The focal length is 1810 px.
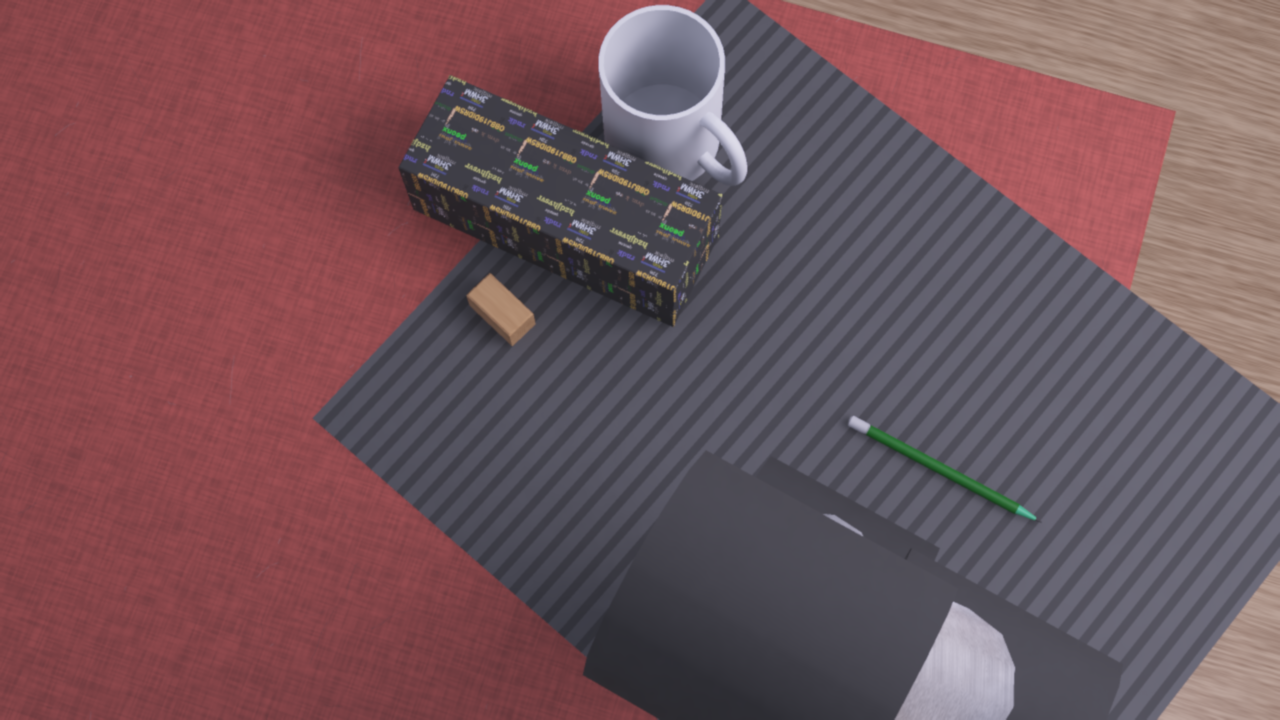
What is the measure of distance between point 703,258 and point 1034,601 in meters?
0.303

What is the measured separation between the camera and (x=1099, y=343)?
3.884 ft

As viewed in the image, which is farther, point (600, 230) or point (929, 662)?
point (600, 230)

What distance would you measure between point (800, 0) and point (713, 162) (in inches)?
45.97

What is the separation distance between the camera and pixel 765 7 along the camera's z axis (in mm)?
1259

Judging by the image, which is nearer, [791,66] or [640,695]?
[640,695]

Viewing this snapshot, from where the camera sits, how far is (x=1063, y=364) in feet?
3.872

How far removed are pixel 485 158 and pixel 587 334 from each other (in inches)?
5.31

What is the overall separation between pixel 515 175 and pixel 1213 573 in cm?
50.6

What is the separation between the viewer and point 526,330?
3.892 feet

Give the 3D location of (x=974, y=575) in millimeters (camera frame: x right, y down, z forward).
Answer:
(211, 136, 1141)

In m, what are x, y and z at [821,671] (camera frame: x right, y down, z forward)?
(0.061, 0.105, 0.611)

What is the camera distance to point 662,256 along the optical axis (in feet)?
3.695

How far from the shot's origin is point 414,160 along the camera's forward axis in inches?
45.16

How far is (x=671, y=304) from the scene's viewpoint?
45.16 inches

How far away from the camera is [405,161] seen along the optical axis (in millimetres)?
1147

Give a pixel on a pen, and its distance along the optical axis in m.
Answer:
(939, 468), 1.154 m

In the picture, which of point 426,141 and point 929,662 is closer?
point 929,662

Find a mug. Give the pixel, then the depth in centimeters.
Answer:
(668, 81), 123.2 centimeters
